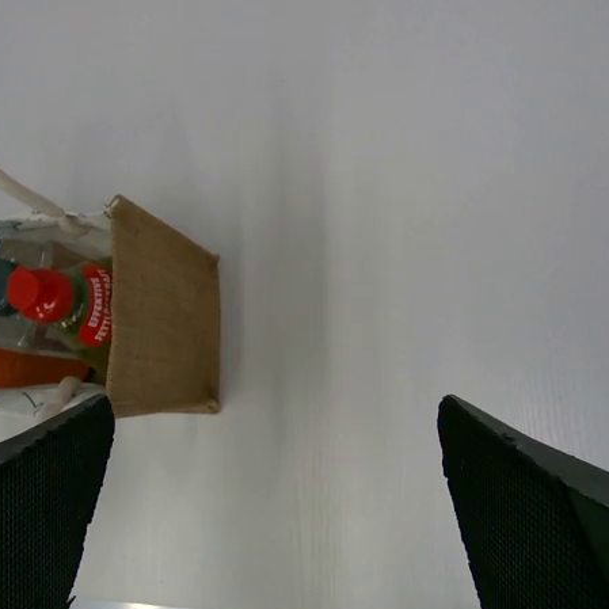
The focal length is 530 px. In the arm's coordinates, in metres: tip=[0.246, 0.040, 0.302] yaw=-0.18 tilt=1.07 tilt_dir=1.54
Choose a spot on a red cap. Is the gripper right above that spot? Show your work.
Red cap: pixel (41, 293)
Spot straight below the gripper: (371, 418)
Error right in the picture ≈ -0.155 m
Error up in the picture ≈ 0.062 m
Picture right, in the arm's axes = (cos(yaw), sin(yaw)) = (cos(-0.18), sin(-0.18)) = (0.984, -0.179)
Picture up, in the arm's axes = (-sin(yaw), cos(yaw)) = (0.179, 0.984)
Move = error right * picture right + error up * picture up = -0.155 * (0.984, -0.179) + 0.062 * (0.179, 0.984) = (-0.141, 0.089) m
New position = tip + move = (0.246, 0.040) + (-0.141, 0.089) = (0.105, 0.129) m
Length of the move = sqrt((-0.141)^2 + 0.089^2) = 0.167 m
Lined up (within 0.02 m)? 0.167 >= 0.02, so no
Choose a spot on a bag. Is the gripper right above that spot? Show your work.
Bag: pixel (164, 326)
Spot straight below the gripper: (371, 418)
Error right in the picture ≈ -0.140 m
Error up in the picture ≈ 0.065 m
Picture right, in the arm's axes = (cos(yaw), sin(yaw)) = (cos(-0.18), sin(-0.18)) = (0.984, -0.179)
Picture up, in the arm's axes = (-sin(yaw), cos(yaw)) = (0.179, 0.984)
Move = error right * picture right + error up * picture up = -0.140 * (0.984, -0.179) + 0.065 * (0.179, 0.984) = (-0.126, 0.089) m
New position = tip + move = (0.246, 0.040) + (-0.126, 0.089) = (0.120, 0.129) m
Length of the move = sqrt((-0.126)^2 + 0.089^2) = 0.154 m
Lined up (within 0.02 m)? 0.154 >= 0.02, so no
